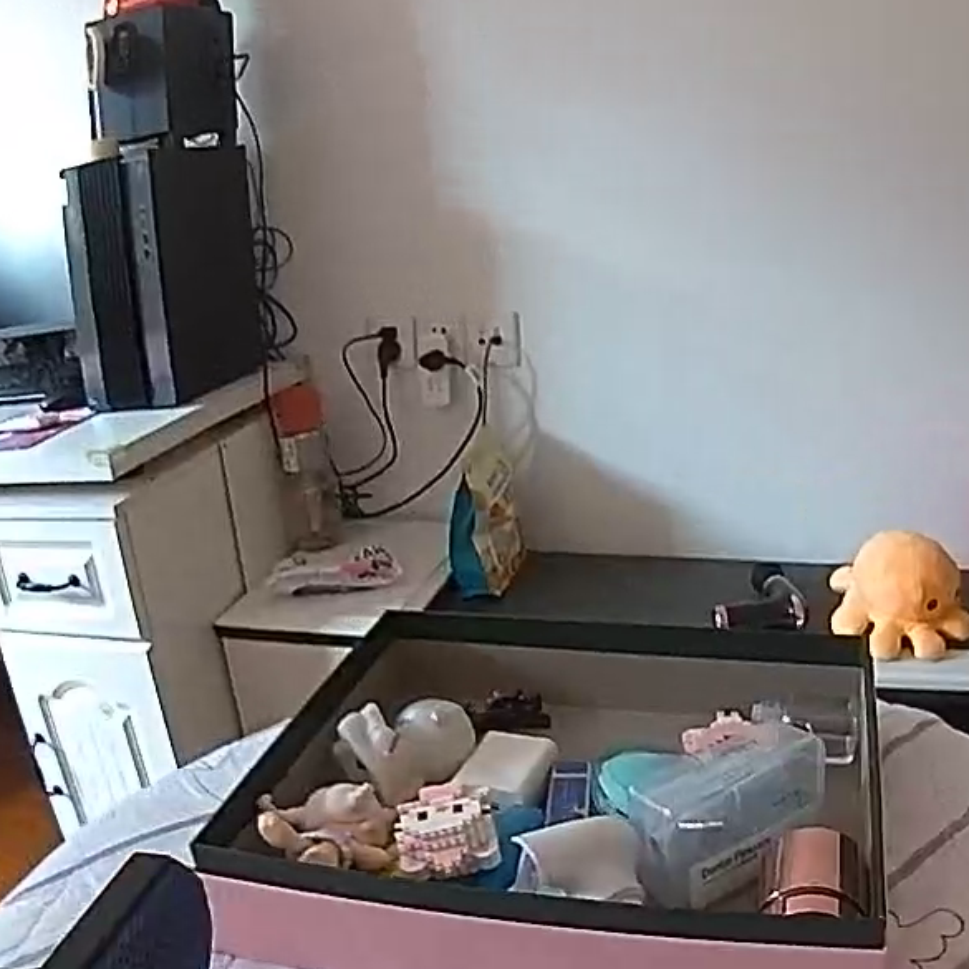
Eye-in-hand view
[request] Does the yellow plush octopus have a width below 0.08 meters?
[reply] no
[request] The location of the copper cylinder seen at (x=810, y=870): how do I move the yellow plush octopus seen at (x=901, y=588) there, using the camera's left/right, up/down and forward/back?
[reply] 0.279 meters left, 0.099 meters down and 0.900 meters back
